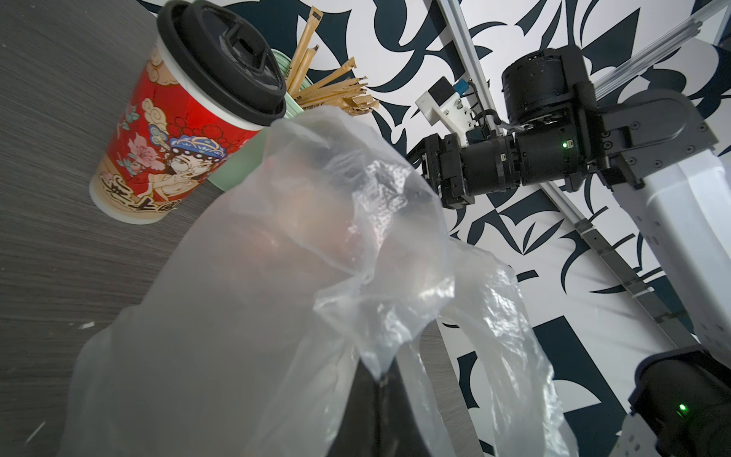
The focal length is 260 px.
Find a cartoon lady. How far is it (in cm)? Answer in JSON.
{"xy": [196, 154], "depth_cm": 19.0}
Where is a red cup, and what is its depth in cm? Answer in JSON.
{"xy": [211, 86], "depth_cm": 15.5}
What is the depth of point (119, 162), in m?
0.192
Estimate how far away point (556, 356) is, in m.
0.608
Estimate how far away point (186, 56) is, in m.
0.146
